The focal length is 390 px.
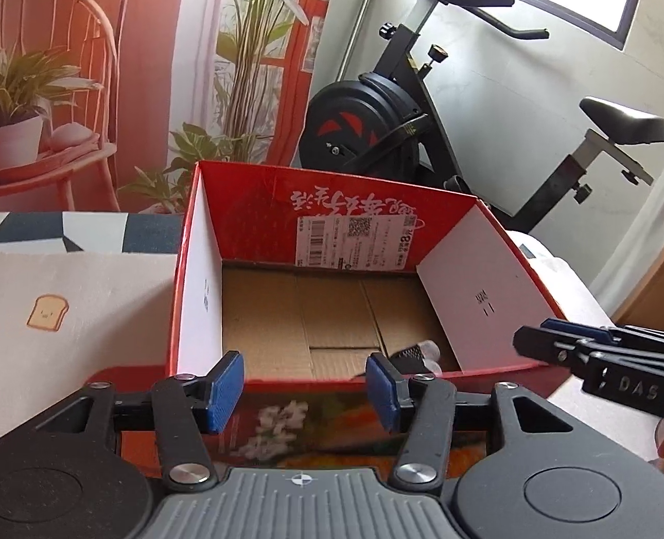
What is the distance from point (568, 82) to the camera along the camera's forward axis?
90.3 centimetres

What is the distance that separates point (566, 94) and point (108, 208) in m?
1.274

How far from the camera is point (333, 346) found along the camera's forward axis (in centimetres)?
37.0

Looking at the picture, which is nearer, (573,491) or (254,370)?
(573,491)

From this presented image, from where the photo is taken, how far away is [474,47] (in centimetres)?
106.8

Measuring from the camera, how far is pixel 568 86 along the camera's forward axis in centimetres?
90.6

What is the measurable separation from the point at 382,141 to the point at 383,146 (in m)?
0.016

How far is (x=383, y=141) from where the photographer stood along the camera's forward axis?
1.086 meters

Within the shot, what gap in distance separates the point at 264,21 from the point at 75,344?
724 millimetres

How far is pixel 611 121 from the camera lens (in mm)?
645

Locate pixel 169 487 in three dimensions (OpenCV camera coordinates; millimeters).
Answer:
(-27, 38, 54)

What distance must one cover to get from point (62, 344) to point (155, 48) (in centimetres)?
56.3

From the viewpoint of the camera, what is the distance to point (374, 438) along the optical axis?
248 millimetres

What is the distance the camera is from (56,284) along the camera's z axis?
1.083 feet

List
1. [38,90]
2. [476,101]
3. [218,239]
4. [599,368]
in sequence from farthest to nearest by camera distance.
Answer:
[476,101] > [38,90] > [218,239] > [599,368]

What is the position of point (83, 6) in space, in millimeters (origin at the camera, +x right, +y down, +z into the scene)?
(-392, -431, 415)

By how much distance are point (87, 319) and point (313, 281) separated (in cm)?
24.3

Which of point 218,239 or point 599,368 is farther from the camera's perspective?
point 218,239

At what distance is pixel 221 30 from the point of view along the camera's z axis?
638 millimetres

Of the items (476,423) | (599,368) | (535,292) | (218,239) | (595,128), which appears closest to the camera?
(476,423)

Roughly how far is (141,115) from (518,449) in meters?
0.785

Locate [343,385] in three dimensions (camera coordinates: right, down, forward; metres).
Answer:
(0.006, 0.059, 0.191)

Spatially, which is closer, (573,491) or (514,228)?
(573,491)
